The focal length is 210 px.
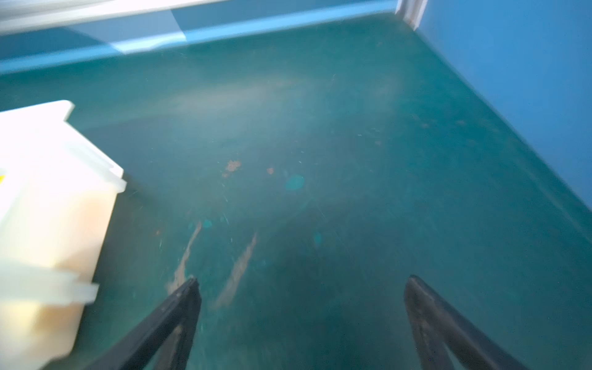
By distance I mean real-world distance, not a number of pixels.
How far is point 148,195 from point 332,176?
0.609ft

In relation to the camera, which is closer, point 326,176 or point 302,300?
point 302,300

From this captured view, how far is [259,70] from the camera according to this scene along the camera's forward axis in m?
0.320

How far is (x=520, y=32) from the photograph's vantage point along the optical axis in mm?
224

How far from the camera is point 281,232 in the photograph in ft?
0.592

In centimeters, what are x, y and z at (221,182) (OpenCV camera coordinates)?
(-7.6, 0.7, 21.2)

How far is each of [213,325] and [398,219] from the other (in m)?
0.165

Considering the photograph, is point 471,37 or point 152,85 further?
point 152,85

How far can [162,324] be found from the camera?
7.5cm

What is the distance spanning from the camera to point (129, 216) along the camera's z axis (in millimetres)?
196

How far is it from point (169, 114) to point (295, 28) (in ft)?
0.875

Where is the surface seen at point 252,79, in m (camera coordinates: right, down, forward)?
(-0.065, -0.132, 0.308)

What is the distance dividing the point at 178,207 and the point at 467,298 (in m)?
0.246

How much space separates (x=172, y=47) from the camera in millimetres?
373

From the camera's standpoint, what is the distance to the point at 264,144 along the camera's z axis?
0.237m

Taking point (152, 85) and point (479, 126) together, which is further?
point (152, 85)

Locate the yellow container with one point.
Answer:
[47,192]

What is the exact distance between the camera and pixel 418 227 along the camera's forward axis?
0.177 m
